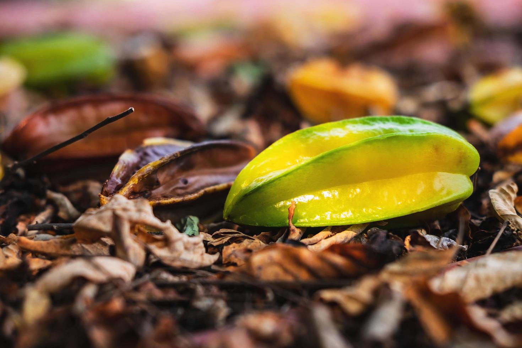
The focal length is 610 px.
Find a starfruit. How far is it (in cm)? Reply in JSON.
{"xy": [355, 174], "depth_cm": 22.2}
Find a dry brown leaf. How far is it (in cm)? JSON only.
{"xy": [311, 263], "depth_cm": 19.9}
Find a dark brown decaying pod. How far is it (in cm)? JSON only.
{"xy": [186, 179], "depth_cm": 24.5}
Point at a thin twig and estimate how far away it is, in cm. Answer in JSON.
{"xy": [70, 141], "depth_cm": 22.8}
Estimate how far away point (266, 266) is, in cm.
20.0
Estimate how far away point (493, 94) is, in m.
0.334
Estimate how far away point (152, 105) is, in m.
0.289
